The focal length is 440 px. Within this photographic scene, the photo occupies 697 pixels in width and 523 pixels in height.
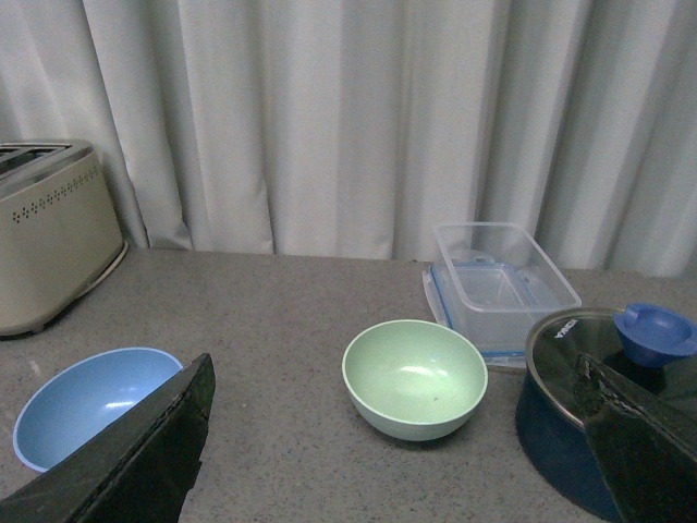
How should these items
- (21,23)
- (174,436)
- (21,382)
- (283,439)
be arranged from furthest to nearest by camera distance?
1. (21,23)
2. (21,382)
3. (283,439)
4. (174,436)

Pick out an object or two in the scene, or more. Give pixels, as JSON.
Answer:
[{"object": "clear plastic container", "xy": [500, 281]}]

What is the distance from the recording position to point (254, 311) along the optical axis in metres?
0.568

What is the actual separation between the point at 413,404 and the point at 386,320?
14.3 cm

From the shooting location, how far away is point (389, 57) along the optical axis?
538mm

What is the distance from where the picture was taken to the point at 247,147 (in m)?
0.599

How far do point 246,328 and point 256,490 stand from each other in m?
0.217

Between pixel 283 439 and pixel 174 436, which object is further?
pixel 283 439

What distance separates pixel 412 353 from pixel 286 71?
38.4 centimetres

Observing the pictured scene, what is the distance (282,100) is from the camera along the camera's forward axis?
574 mm

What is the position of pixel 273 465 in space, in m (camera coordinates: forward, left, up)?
(0.374, 0.065, -0.173)

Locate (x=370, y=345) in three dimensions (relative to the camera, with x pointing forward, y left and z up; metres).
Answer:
(0.442, -0.022, -0.080)

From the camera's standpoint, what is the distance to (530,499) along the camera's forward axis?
1.135 feet

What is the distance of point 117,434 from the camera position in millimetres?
73

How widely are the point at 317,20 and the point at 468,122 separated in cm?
22.9

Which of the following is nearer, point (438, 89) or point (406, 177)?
point (438, 89)

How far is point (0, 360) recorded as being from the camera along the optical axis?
1.654ft

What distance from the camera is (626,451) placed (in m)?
0.083
